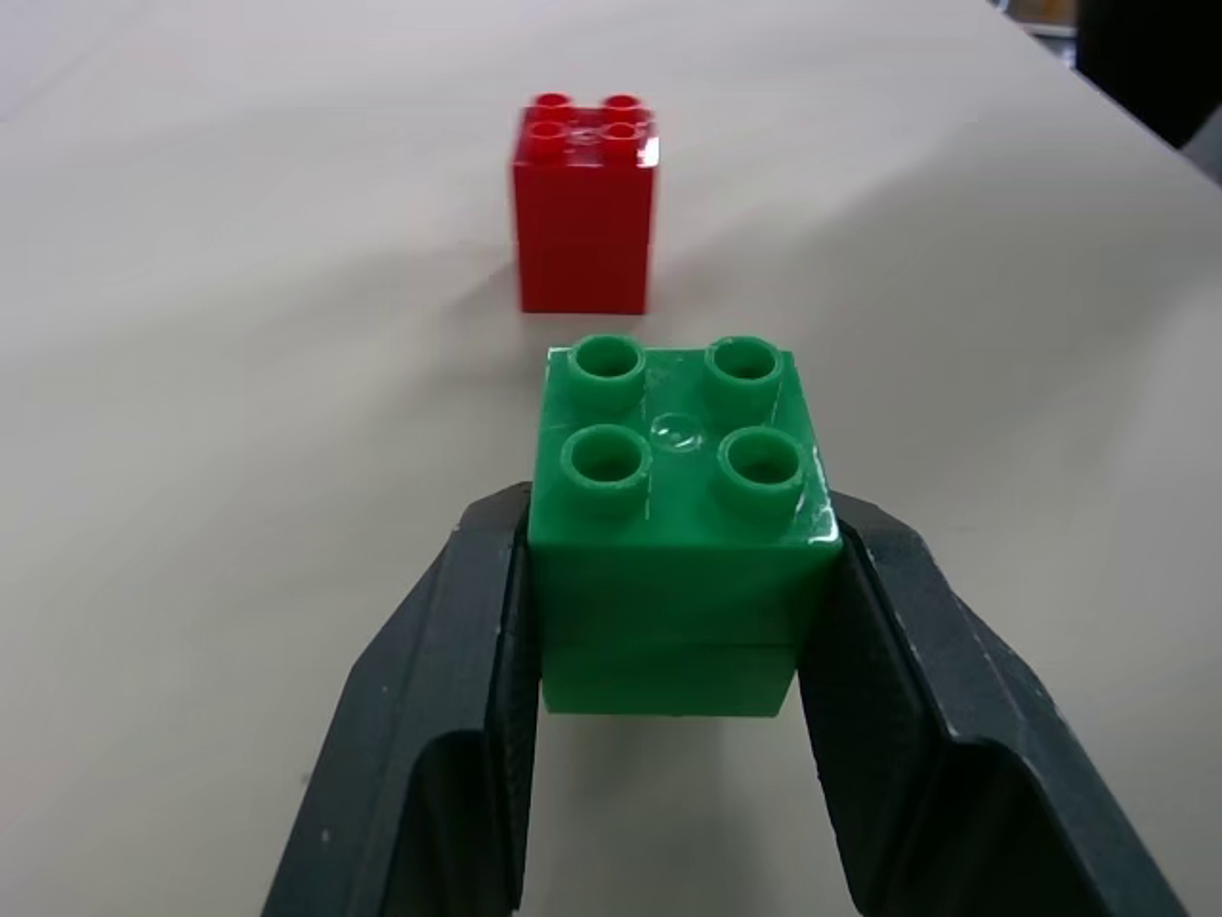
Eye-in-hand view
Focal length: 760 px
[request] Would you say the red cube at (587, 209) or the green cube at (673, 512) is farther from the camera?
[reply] The red cube.
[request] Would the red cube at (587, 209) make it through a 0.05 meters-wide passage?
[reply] Yep.
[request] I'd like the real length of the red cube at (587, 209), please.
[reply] 0.049 meters.
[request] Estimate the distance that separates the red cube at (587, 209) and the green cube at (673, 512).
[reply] 0.114 meters.
